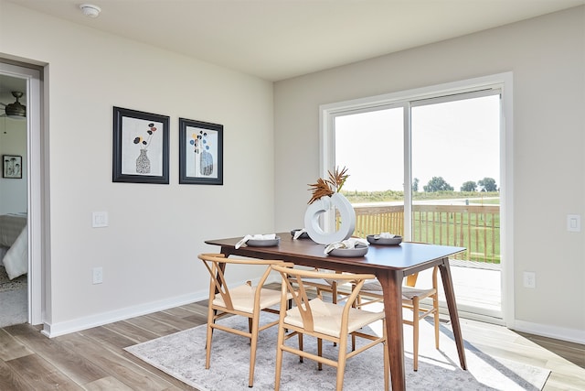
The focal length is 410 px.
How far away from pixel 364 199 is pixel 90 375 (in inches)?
116

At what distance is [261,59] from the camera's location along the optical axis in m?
4.18

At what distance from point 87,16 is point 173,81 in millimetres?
967

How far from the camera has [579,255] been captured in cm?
301

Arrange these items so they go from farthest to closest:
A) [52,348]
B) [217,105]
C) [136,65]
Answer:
[217,105]
[136,65]
[52,348]

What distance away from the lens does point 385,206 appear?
4.16 metres

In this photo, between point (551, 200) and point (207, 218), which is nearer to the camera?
point (551, 200)

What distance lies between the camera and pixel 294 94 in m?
4.83

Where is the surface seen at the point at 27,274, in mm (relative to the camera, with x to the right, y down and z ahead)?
(-2136, 635, 3303)

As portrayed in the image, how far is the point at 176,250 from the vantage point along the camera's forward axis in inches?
158

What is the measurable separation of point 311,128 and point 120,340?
2872mm

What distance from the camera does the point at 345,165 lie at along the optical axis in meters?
4.51

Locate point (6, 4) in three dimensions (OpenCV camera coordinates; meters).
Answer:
(-2.00, -1.34, 2.87)

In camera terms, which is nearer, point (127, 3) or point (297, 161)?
point (127, 3)

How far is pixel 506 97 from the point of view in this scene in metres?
3.32

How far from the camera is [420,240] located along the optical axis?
3926 millimetres

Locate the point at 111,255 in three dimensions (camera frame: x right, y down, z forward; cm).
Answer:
(-154, 51, 349)

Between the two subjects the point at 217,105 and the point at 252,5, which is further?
the point at 217,105

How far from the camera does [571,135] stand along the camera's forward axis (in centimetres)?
303

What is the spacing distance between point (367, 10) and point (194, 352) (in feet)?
8.98

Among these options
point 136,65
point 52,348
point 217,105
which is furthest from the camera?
point 217,105

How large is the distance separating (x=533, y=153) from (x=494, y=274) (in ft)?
3.53

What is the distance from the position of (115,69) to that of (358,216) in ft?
8.97
